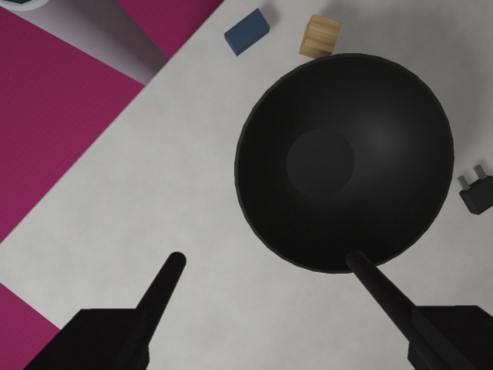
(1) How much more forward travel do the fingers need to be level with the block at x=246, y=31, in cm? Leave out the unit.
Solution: 17.4
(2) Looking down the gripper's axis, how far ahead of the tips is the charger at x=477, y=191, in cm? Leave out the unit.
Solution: 18.1
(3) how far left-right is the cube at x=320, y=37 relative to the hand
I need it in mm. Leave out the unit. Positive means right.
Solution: +64
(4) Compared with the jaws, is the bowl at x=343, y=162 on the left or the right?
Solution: right
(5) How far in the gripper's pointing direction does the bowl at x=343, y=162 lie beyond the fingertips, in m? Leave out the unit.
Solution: 0.187
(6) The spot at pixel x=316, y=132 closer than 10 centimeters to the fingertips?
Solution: No
